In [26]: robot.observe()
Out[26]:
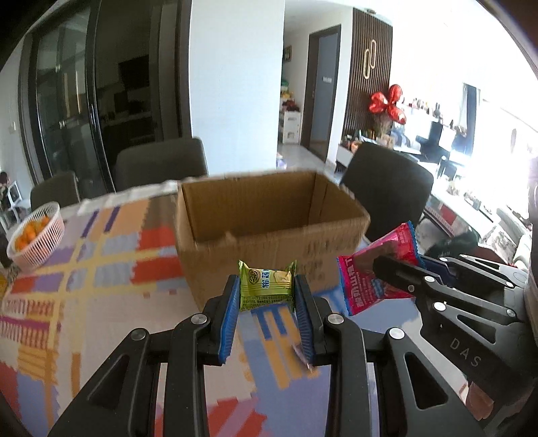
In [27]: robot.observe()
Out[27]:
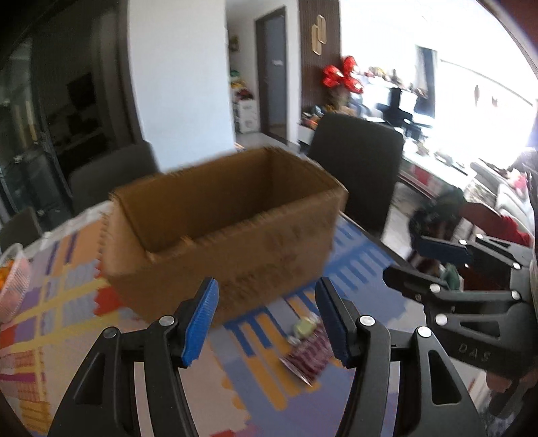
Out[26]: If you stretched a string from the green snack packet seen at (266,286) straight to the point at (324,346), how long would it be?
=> about 5.5 cm
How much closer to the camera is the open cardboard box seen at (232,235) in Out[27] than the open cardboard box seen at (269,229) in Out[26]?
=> 24.4 cm
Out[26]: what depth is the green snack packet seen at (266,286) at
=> about 11.5 cm
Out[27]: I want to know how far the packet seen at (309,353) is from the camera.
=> about 20.4 cm
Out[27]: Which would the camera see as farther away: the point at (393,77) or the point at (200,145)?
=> the point at (393,77)
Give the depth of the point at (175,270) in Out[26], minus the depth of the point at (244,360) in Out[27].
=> 14.4 cm
